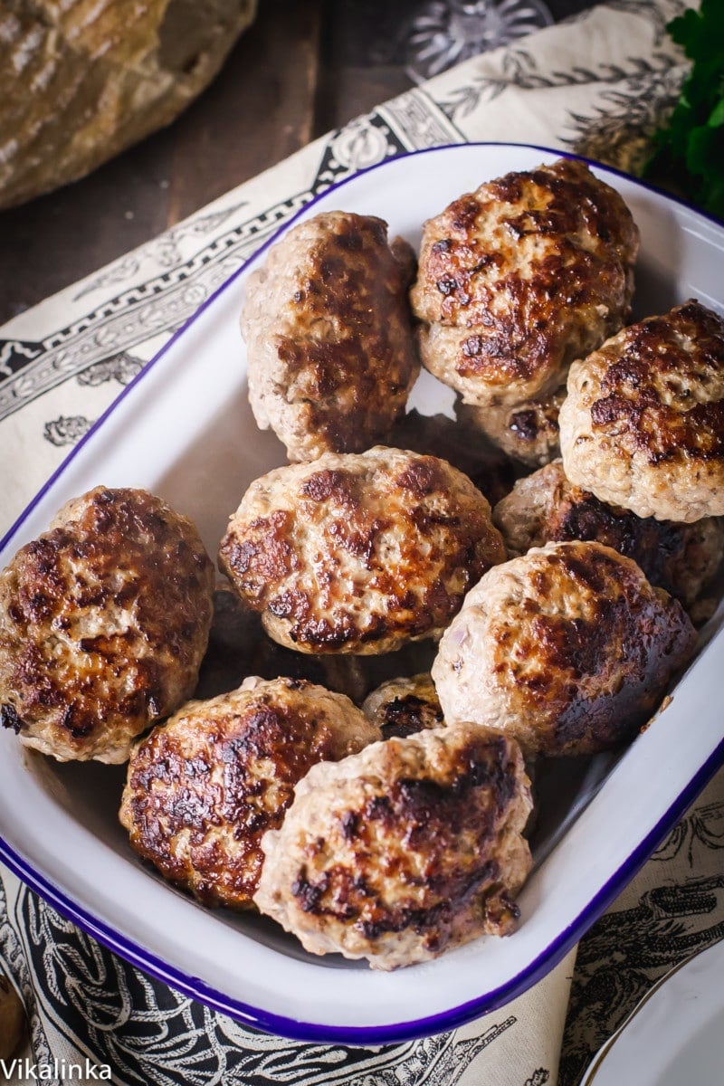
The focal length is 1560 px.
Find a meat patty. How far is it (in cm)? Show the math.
Pixel: (358, 548)
Opposite edges: (222, 566), (497, 531)
Apparent size = sqrt((497 - 222)**2 + (566 - 531)**2) = 277 px
Real size ~ 7.8 cm
Distance from the camera = focal length * real size / apparent size = 1560 * 7.8 / 277 = 43.9 cm
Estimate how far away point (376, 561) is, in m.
0.43
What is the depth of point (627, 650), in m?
0.42
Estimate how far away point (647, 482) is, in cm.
43.1
